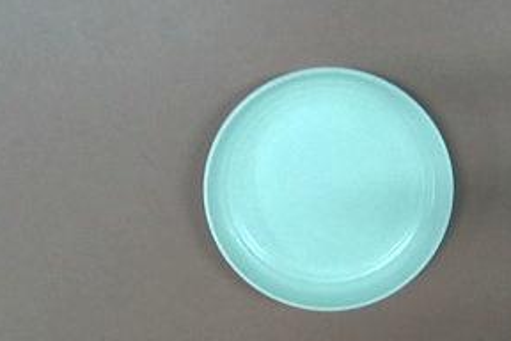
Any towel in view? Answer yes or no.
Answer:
no
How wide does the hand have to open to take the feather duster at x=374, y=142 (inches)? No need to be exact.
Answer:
feather duster not found
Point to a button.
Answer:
button not found
